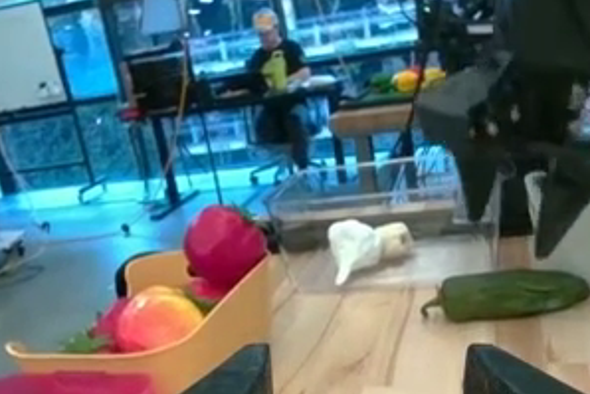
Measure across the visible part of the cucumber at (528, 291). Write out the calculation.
Actual size ≈ 13.5 cm
Edges: (427, 303), (588, 285)
Apparent size = sqrt((588 - 427)^2 + (303 - 285)^2) = 162 px
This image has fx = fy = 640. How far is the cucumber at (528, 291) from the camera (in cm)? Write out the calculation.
Depth = focal length * actual size / apparent size = 640 * 13.5 / 162 = 53.3 cm
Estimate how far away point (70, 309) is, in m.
3.404
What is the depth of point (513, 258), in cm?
66.2
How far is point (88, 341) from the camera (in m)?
0.473
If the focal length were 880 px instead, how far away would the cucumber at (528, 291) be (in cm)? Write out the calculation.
Depth = focal length * actual size / apparent size = 880 * 13.5 / 162 = 73.3 cm
